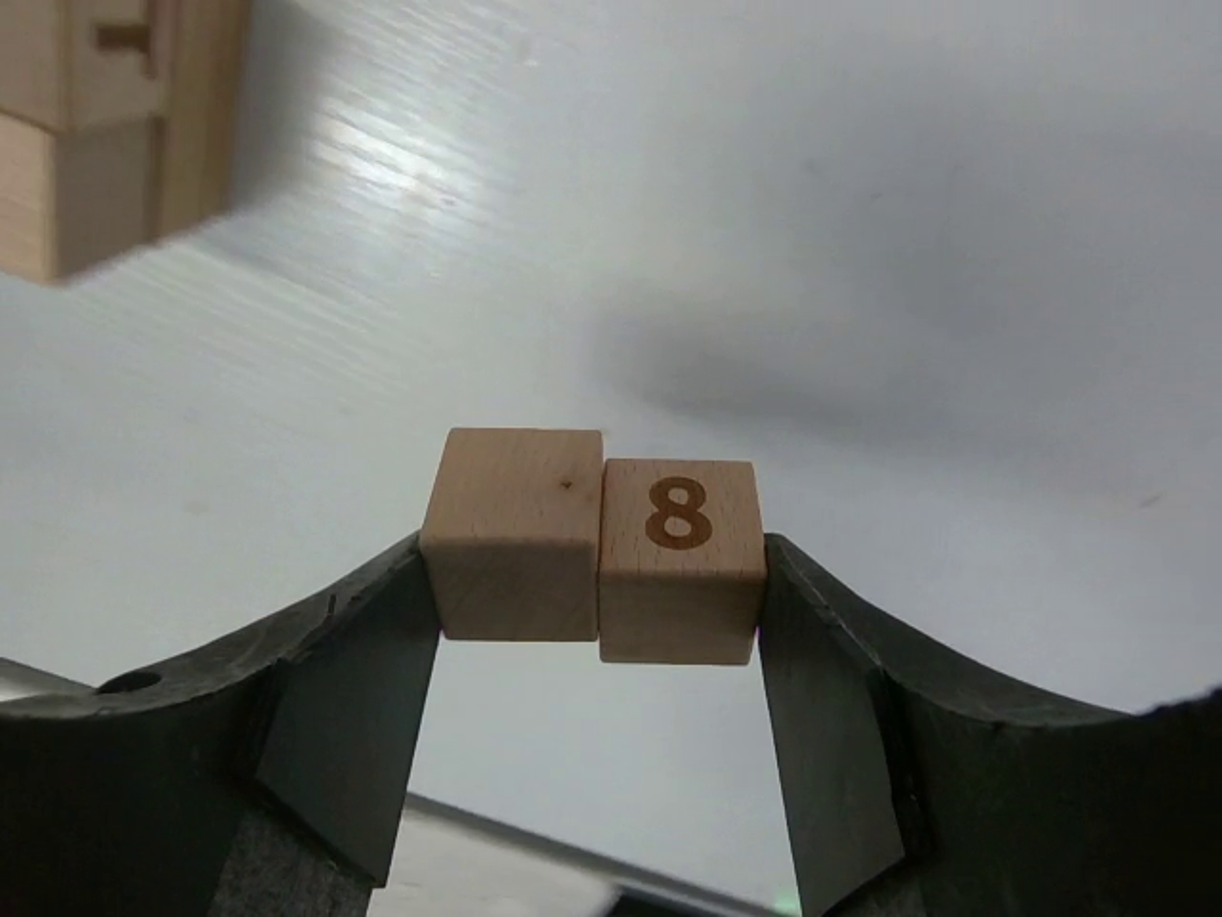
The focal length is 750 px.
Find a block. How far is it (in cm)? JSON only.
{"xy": [684, 568], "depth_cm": 13.1}
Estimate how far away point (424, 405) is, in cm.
21.8
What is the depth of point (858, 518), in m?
0.231
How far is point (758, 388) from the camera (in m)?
0.210
